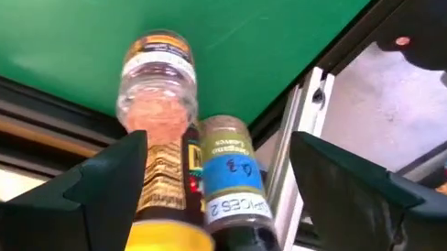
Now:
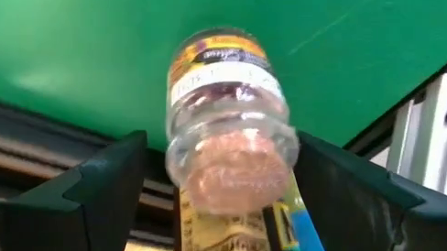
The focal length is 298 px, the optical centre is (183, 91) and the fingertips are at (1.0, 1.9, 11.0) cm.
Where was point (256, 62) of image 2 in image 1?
[176, 52]
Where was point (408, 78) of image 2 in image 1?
[291, 70]
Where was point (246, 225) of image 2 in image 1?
[167, 154]
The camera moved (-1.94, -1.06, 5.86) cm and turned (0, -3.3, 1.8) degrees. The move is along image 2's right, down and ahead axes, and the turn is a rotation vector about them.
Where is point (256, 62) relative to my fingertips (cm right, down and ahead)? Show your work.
In image 1: (176, 52)
Lens distortion: small
Without the rotation = (176, 52) rotated by (0, 3.3, -1.8) degrees = (192, 52)
Disparity in x = 192 − 256 = -64 px
Pixels from centre = 192 − 183 = 9 px
Depth = (focal length × move right − pixels from centre × move ahead) / disparity = (298 × (-1.94) − 9 × 5.86) / (-64) = (-578.12 − 52.74) / (-64) = -630.86 / (-64) = 9.9 cm
Right of the camera = (x − centre x) × depth / focal length = (256 − 183) × 9.9 / 298 = 2.4 cm
Down from the camera = (y − centre y) × depth / focal length = (62 − 91) × 9.9 / 298 = -1.0 cm
Offset = (right, down, depth) − fingertips = (2.4, -1.0, 9.9) − (1.0, 1.9, 11.0) = (1.4, -2.9, -1.1) cm
Between the fingers? no
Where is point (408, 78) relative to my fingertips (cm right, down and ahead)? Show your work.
In image 1: (291, 70)
Lens distortion: small
Without the rotation = (291, 70) rotated by (0, 3.3, -1.8) degrees = (310, 66)
Disparity in x = 310 − 408 = -98 px
Pixels from centre = 310 − 183 = 127 px
Depth = (focal length × move right − pixels from centre × move ahead) / disparity = (298 × (-1.94) − 127 × 5.86) / (-98) = (-578.12 − 744.22) / (-98) = -1322.34 / (-98) = 13.5 cm
Right of the camera = (x − centre x) × depth / focal length = (408 − 183) × 13.5 / 298 = 10.2 cm
Down from the camera = (y − centre y) × depth / focal length = (78 − 91) × 13.5 / 298 = -0.6 cm
Offset = (right, down, depth) − fingertips = (10.2, -0.6, 13.5) − (1.0, 1.9, 11.0) = (9.2, -2.5, 2.5) cm
Between the fingers? no
